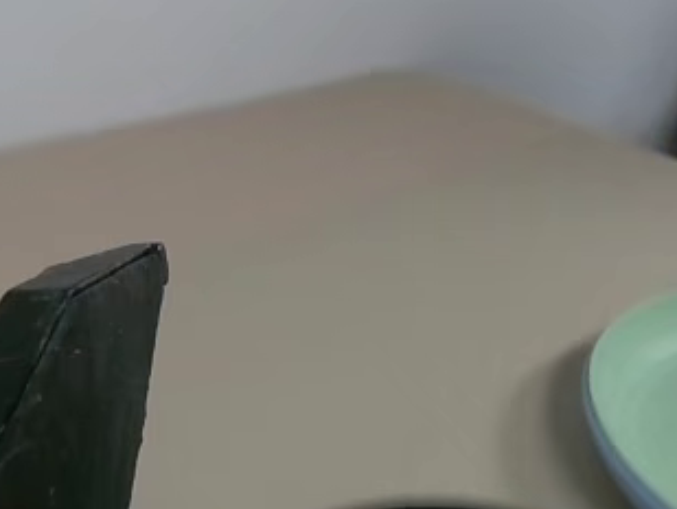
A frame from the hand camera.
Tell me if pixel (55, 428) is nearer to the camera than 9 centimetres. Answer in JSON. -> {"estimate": true}
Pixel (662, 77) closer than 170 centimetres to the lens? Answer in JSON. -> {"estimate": true}
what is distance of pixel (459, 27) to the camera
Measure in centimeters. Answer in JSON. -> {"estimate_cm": 82.1}
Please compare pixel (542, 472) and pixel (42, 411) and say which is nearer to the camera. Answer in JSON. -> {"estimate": "pixel (42, 411)"}
